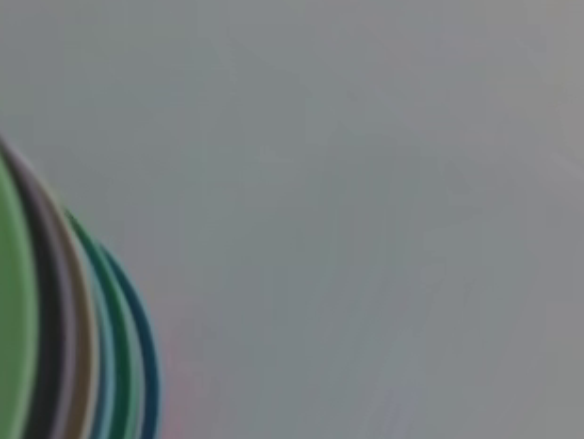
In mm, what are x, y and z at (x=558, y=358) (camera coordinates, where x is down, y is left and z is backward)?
(63, -119, -524)

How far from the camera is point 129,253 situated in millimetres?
543

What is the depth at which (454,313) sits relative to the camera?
1.742ft

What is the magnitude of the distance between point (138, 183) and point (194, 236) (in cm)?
3.8

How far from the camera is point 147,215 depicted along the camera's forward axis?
0.546 m

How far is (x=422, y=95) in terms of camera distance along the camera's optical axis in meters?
0.551

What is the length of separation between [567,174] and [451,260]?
6.7cm

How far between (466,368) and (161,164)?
0.172 meters

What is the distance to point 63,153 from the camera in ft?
1.814

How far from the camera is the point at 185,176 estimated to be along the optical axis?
54.9cm

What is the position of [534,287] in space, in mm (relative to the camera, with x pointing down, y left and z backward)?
(31, -110, -531)

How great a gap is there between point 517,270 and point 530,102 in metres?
0.080

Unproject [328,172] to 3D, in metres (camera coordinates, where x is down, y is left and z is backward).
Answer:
(-0.022, -0.017, -0.546)

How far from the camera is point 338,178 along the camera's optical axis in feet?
1.790

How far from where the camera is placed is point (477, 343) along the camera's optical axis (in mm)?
527

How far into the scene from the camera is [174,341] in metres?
0.533

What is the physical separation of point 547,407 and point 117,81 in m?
0.253

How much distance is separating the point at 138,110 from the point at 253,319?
11.8cm
